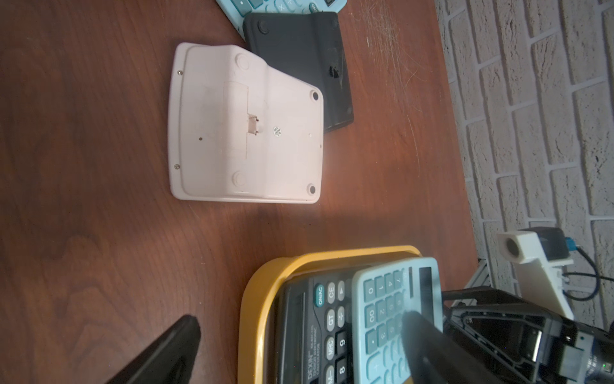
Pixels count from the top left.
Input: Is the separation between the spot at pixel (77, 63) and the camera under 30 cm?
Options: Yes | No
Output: Yes
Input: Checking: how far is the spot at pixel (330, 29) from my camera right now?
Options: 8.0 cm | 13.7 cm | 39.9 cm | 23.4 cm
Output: 23.4 cm
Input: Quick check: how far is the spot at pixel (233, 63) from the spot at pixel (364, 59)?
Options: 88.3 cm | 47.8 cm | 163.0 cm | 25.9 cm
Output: 25.9 cm
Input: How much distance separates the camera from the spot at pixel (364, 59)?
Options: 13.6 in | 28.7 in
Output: 13.6 in
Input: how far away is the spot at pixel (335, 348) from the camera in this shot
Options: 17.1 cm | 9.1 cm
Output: 17.1 cm
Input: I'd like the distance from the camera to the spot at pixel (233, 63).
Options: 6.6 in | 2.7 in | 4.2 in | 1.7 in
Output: 6.6 in
